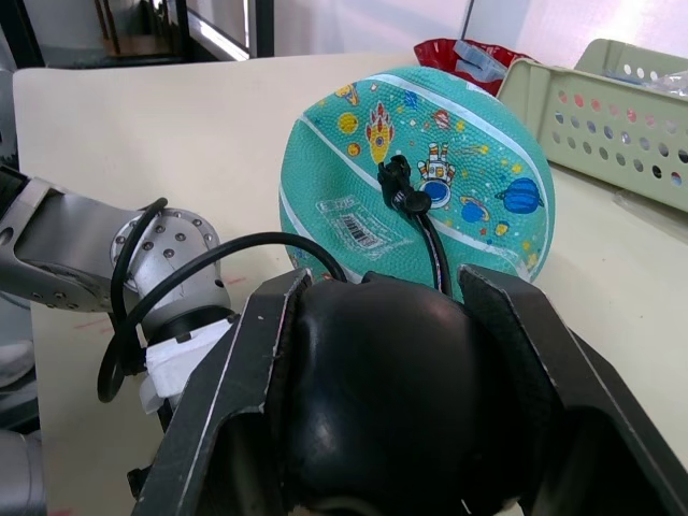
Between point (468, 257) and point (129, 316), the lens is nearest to point (129, 316).
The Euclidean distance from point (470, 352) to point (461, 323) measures 0.6 cm.
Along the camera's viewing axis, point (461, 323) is 7.5 cm out.
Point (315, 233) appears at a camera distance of 26.0 cm.
